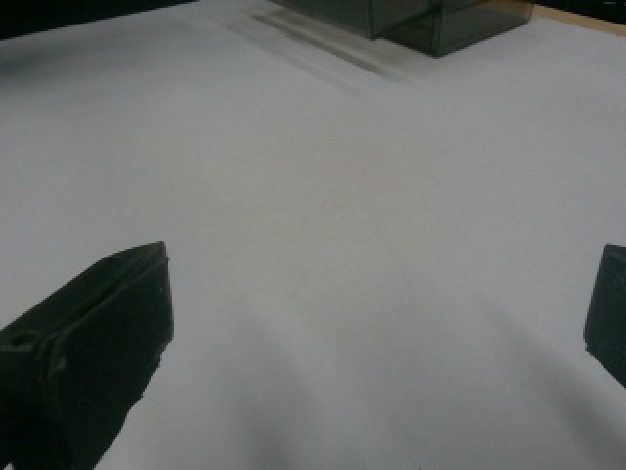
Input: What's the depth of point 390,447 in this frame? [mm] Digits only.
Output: 135
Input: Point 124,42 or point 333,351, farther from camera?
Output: point 124,42
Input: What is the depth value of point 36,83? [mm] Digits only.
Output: 386
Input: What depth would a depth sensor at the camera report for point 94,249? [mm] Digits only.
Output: 218
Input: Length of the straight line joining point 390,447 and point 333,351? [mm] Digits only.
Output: 40
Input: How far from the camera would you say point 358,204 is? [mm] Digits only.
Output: 225
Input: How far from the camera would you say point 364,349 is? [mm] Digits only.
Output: 161
